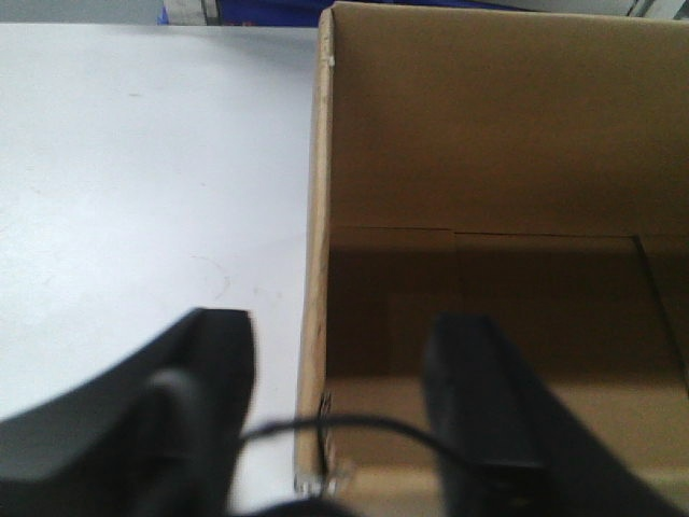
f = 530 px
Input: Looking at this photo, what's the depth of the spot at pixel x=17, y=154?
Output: 0.556 m.
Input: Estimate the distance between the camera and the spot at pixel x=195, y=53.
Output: 0.662 m.
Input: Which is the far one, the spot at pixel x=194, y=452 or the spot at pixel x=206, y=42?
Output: The spot at pixel x=206, y=42.
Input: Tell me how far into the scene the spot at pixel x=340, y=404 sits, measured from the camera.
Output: 0.393 m.
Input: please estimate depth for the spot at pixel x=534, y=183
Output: 0.451 m.
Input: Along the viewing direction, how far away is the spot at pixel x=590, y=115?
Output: 0.383 m.
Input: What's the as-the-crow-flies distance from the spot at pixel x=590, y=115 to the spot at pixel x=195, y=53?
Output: 0.472 m.
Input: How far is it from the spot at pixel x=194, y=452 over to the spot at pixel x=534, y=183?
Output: 0.423 m.
